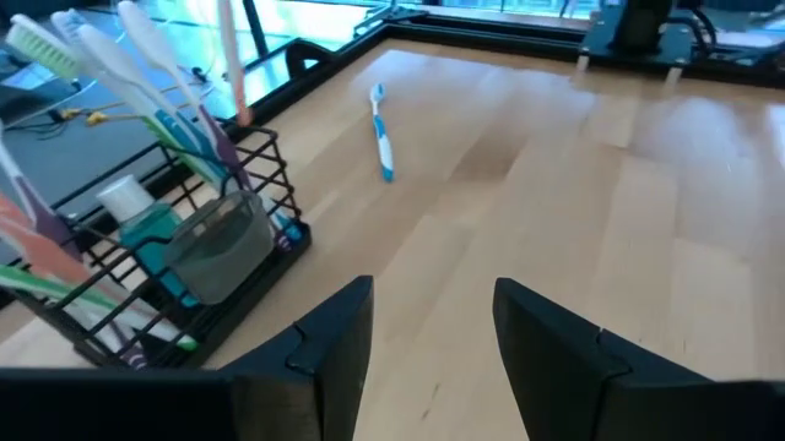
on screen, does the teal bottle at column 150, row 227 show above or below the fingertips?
In the photo, the teal bottle at column 150, row 227 is above the fingertips.
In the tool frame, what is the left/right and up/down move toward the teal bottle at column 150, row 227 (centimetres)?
Shift 16.0 centimetres to the left and 2.8 centimetres down.
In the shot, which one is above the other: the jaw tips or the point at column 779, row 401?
The jaw tips appear above the point at column 779, row 401 in the shot.
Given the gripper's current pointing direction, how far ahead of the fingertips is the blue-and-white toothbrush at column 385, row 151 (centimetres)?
Approximately 30.7 centimetres.
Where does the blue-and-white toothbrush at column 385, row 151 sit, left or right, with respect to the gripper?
Left, judging by the image.
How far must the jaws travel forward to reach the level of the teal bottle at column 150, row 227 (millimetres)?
128 millimetres in the pointing direction.
